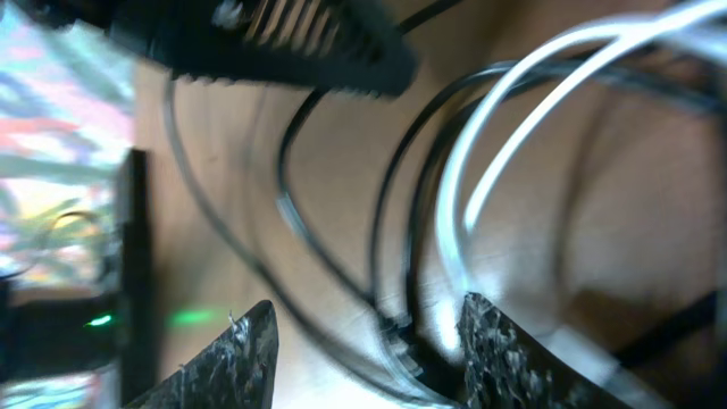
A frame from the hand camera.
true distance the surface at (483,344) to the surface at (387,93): 9.0 centimeters.
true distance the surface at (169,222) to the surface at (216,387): 32.7 centimeters.
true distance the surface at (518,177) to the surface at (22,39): 87.0 centimeters.
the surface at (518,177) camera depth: 12.4 centimeters.
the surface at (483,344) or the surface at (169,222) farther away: The surface at (169,222).
